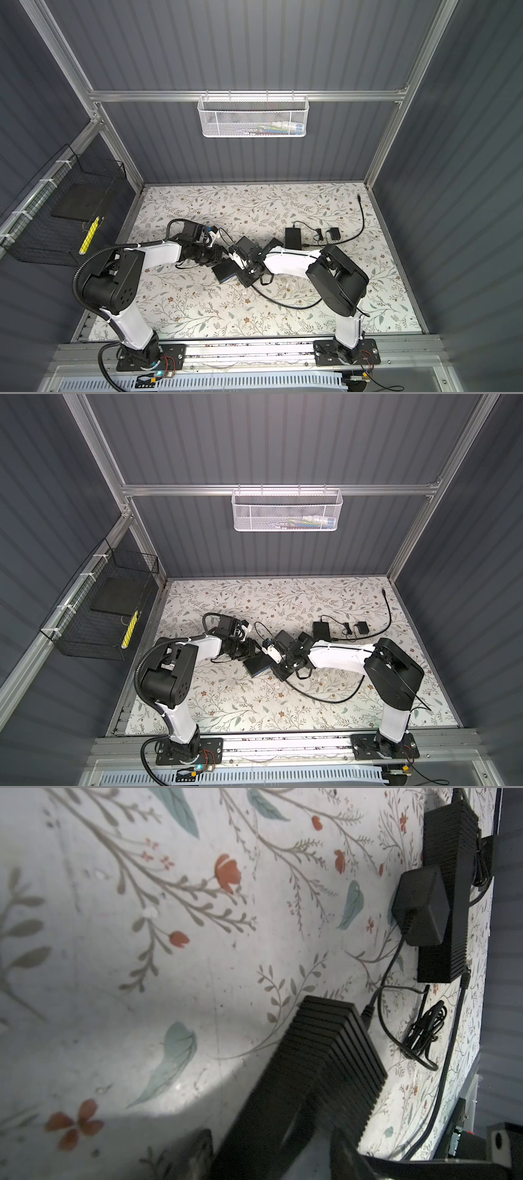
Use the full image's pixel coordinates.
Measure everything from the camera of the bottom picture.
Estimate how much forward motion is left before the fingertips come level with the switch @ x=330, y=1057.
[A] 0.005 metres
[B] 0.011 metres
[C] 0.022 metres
C
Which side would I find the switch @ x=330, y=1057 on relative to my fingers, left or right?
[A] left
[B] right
B
